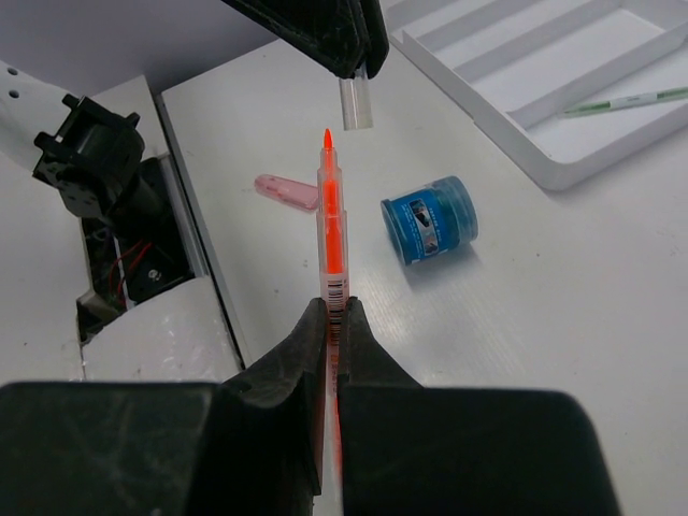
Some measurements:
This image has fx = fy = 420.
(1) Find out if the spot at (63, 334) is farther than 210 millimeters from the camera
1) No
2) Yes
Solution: 2) Yes
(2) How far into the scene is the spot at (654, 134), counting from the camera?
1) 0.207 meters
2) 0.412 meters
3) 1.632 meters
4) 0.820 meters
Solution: 2) 0.412 meters
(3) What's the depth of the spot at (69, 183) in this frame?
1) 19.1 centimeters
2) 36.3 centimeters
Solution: 2) 36.3 centimeters
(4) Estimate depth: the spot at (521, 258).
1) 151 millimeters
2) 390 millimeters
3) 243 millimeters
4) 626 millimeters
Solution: 2) 390 millimeters
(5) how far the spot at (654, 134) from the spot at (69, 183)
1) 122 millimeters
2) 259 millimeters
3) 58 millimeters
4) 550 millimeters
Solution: 4) 550 millimeters
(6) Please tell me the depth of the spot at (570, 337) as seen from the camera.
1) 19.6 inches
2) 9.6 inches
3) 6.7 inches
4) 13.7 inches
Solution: 4) 13.7 inches
